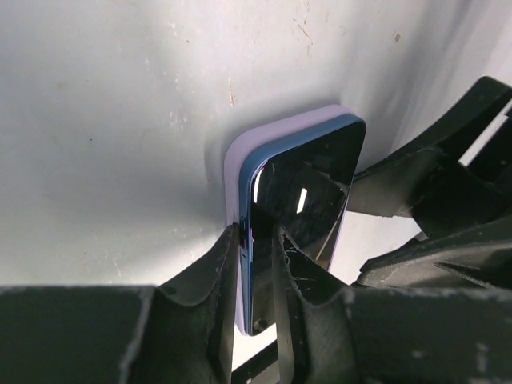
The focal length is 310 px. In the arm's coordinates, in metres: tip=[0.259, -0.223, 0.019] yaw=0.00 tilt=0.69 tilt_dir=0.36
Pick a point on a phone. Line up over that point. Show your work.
Phone: at (290, 167)
Spot straight below the gripper: (254, 231)
Gap right in the picture ≈ 0.015 m
Gap up in the picture ≈ 0.034 m
Picture right, in the arm's axes = (cos(yaw), sin(yaw)) = (cos(0.00), sin(0.00)) = (1.000, 0.000)
Picture up, in the arm's axes = (-sin(yaw), cos(yaw)) = (0.000, 1.000)
Move = gap right · picture right + gap up · picture up = 0.015 · (1.000, 0.000) + 0.034 · (0.000, 1.000) = (0.015, 0.034) m
New position = tip + move = (0.259, -0.223) + (0.015, 0.034) = (0.274, -0.189) m
Distance to move = √(0.015² + 0.034²) = 0.037 m
Lined up already (within 0.02 m)? 0.037 ≥ 0.02, so no
